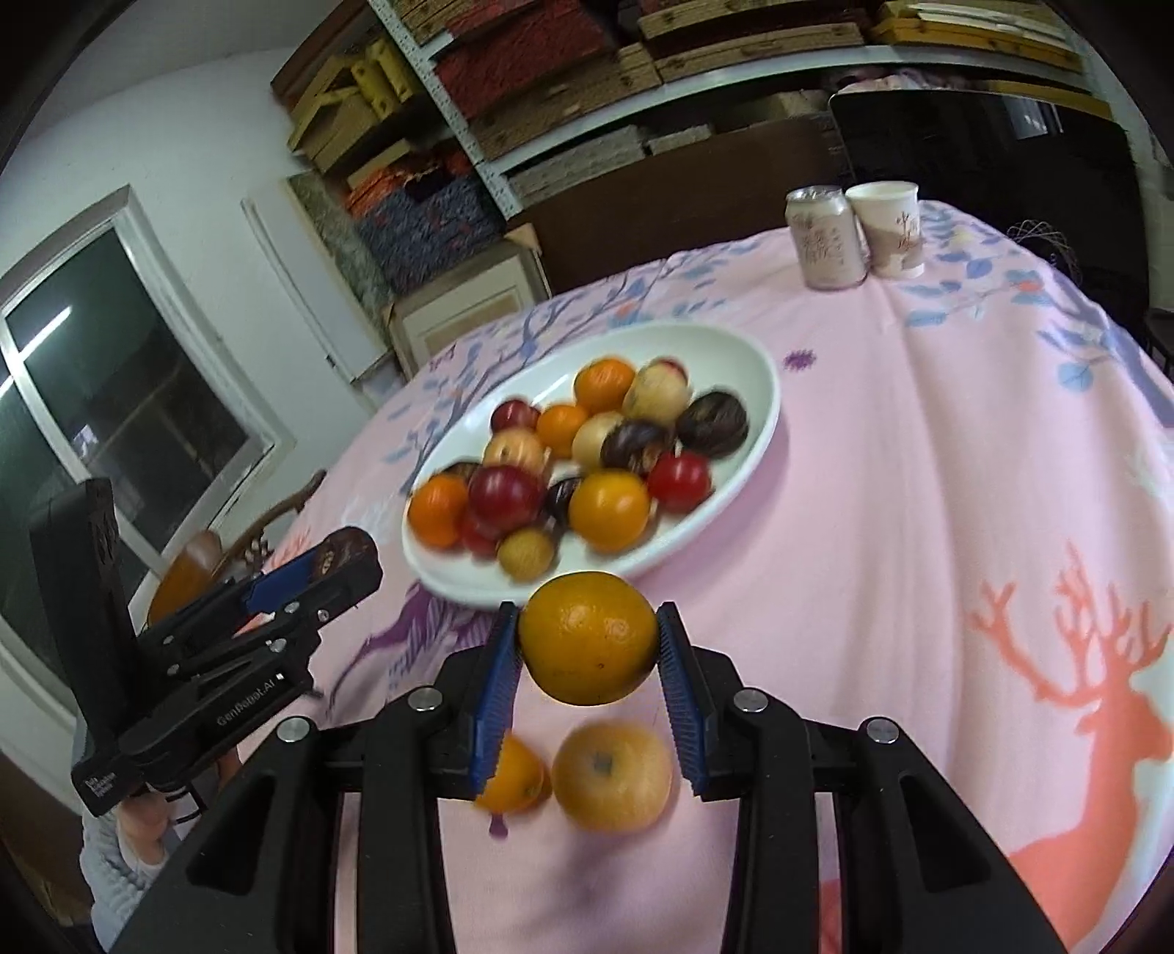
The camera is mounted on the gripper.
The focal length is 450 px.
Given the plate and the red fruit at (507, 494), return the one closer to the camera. red fruit
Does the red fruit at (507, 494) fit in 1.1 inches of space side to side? no
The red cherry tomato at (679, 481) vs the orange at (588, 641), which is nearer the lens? orange
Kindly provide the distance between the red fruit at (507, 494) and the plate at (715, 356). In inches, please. 6.8
